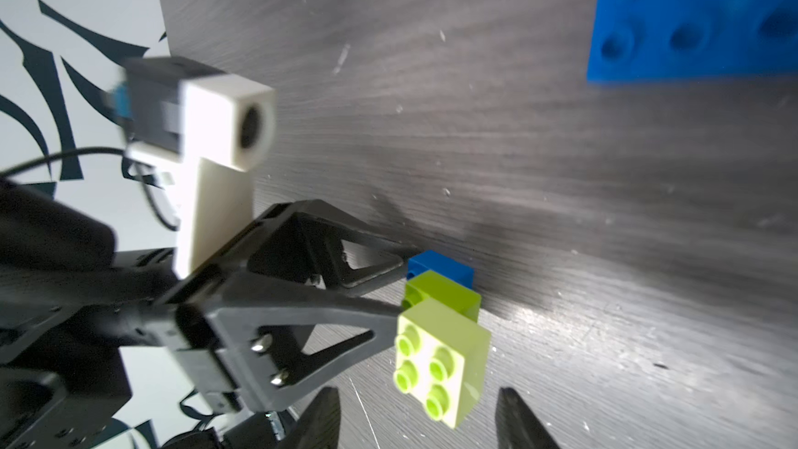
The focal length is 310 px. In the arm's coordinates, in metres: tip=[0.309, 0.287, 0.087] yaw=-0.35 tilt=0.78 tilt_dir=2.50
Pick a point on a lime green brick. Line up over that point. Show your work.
Lime green brick: at (441, 343)
Spot straight below the gripper: (470, 366)
Error right in the image ≈ -0.011 m
Error up in the image ≈ 0.004 m
Image right, in the arm's axes = (cos(yaw), sin(yaw)) = (cos(-0.35), sin(-0.35)) = (0.939, -0.343)
Image up, in the arm's axes = (-sin(yaw), cos(yaw)) = (0.343, 0.939)
Move = error right × image right + error up × image up = -0.011 × (0.939, -0.343) + 0.004 × (0.343, 0.939) = (-0.009, 0.008) m
Goal = tip + move = (0.309, 0.287) + (-0.009, 0.008) = (0.300, 0.295) m
Distance to move = √((-0.009)² + 0.008²) = 0.012 m
Lined up to begin with (within 0.02 m)? 0.012 < 0.02, so yes
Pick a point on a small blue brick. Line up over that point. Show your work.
Small blue brick: at (454, 270)
Spot straight below the gripper: (470, 366)
Error right in the image ≈ -0.040 m
Error up in the image ≈ 0.010 m
Image right, in the arm's axes = (cos(yaw), sin(yaw)) = (cos(-0.35), sin(-0.35)) = (0.939, -0.343)
Image up, in the arm's axes = (-sin(yaw), cos(yaw)) = (0.343, 0.939)
Move = error right × image right + error up × image up = -0.040 × (0.939, -0.343) + 0.010 × (0.343, 0.939) = (-0.034, 0.023) m
Goal = tip + move = (0.309, 0.287) + (-0.034, 0.023) = (0.275, 0.310) m
Distance to move = √((-0.034)² + 0.023²) = 0.041 m
Lined up to begin with (within 0.02 m)? 0.041 ≥ 0.02, so no
